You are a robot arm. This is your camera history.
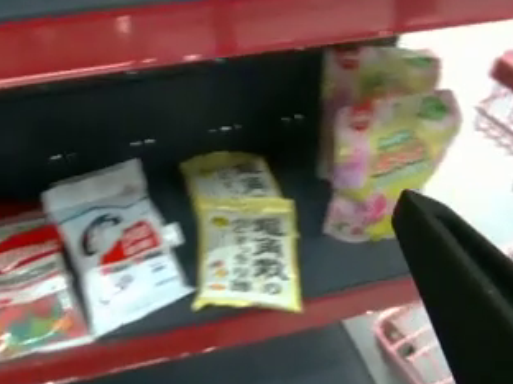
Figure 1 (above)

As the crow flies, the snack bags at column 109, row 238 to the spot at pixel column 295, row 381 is 536 mm.
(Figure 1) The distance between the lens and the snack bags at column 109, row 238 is 672 mm.
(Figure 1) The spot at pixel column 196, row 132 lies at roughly 828 mm from the camera.
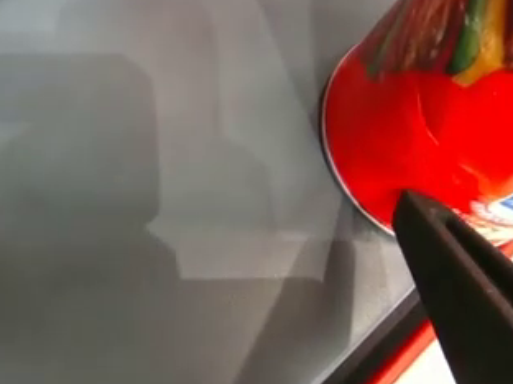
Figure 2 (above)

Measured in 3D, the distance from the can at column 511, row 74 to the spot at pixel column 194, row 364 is 89 mm.
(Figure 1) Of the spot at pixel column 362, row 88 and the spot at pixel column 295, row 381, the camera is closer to the spot at pixel column 362, row 88.
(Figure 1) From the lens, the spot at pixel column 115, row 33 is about 357 mm away.
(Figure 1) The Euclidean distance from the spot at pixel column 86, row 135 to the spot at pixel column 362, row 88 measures 393 mm.
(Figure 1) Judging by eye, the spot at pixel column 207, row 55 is 386 mm from the camera.
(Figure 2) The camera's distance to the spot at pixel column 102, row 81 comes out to 149 mm.
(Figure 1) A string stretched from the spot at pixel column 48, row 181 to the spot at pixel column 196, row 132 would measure 236 mm.
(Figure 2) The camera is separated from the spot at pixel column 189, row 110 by 152 mm.
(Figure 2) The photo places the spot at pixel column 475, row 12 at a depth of 101 mm.
